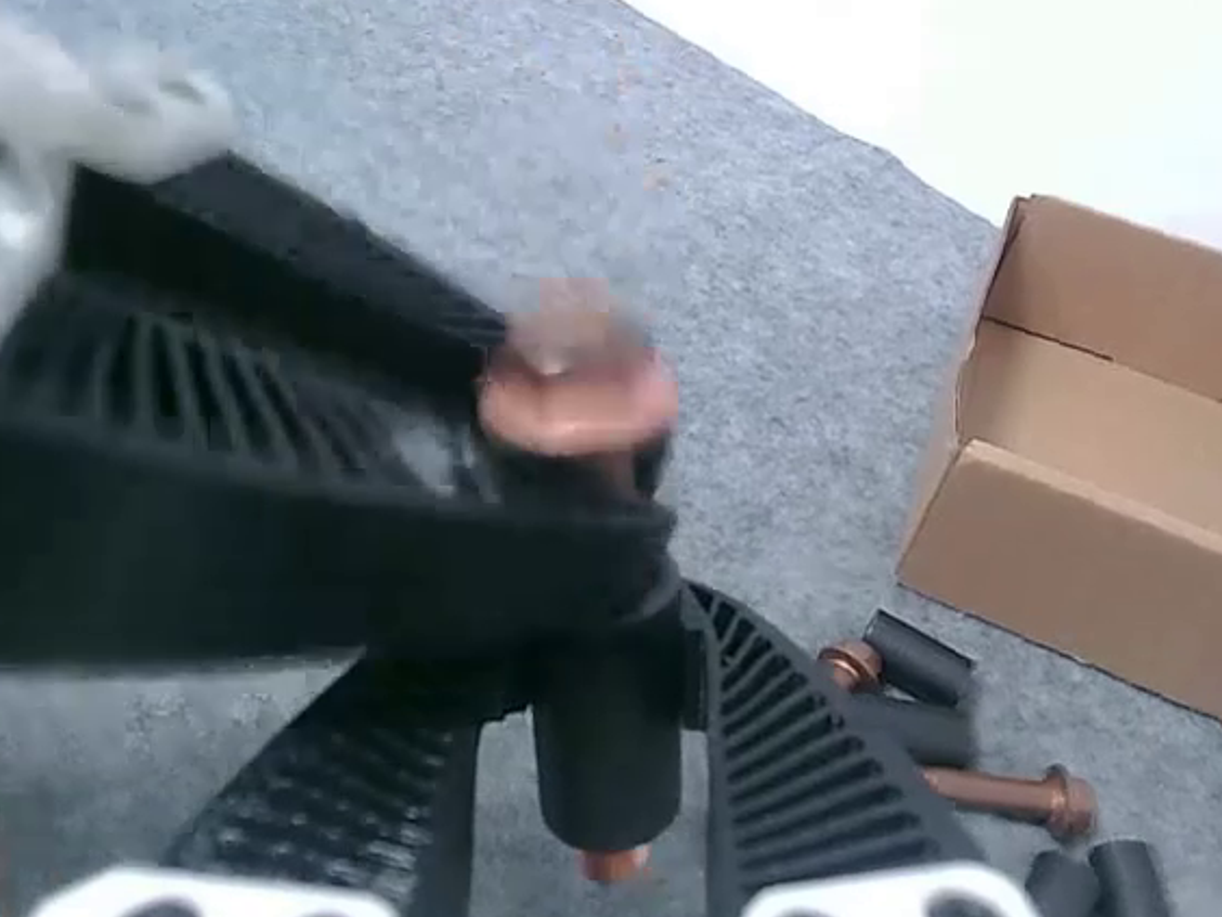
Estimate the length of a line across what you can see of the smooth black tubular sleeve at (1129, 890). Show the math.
Actual size: about 1.6 cm
Edges: (1102, 897), (1161, 884)
Size in the image = sqrt((1161 - 1102)^2 + (897 - 884)^2) = 60 px
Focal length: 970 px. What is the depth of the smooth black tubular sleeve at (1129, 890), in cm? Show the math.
Depth = focal length * actual size / size in the image = 970 * 1.6 / 60 = 25.9 cm
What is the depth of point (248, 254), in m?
0.102
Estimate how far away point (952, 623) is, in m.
0.332
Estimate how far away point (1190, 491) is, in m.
0.402
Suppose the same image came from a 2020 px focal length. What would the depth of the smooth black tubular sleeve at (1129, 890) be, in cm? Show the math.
Depth = focal length * actual size / size in the image = 2020 * 1.6 / 60 = 53.9 cm
